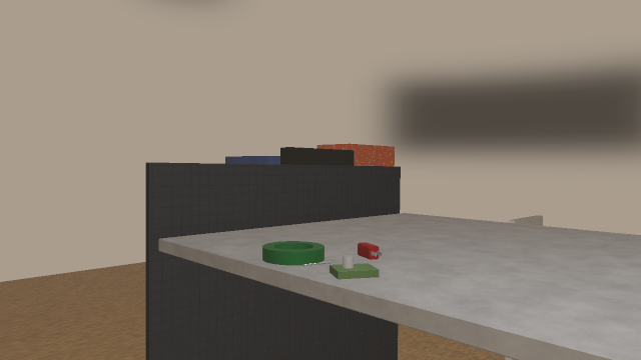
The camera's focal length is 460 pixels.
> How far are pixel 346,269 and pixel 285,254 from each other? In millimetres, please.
131
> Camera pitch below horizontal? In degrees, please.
2
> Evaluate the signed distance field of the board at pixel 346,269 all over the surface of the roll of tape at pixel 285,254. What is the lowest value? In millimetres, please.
68
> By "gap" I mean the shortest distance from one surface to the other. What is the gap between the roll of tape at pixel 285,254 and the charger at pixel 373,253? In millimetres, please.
70
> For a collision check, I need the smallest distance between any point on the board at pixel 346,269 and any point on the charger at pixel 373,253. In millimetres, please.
75
